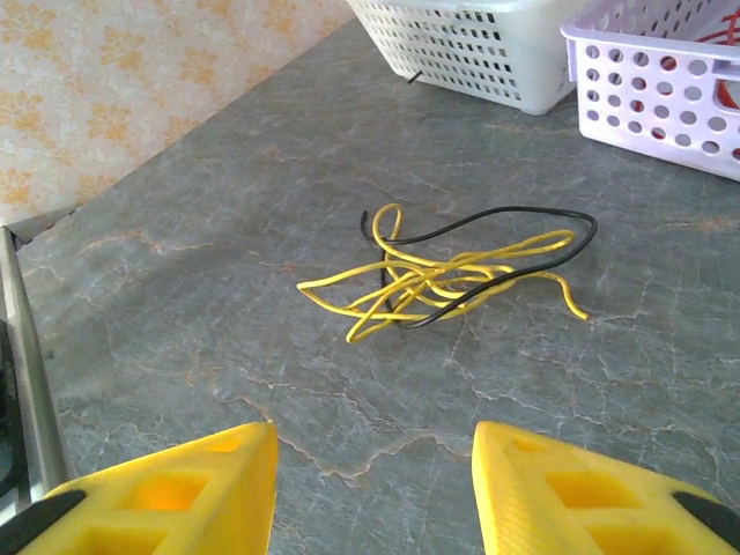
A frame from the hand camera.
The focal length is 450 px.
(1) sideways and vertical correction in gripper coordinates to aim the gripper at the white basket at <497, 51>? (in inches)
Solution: Move the gripper 3.4 inches to the right and 3.0 inches up.
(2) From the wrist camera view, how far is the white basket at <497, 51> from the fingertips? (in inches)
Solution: Around 12.2 inches to the white basket at <497, 51>.
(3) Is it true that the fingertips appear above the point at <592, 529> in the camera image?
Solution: Yes.
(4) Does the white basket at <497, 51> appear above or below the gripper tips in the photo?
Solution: The white basket at <497, 51> appears above the gripper tips in the photo.
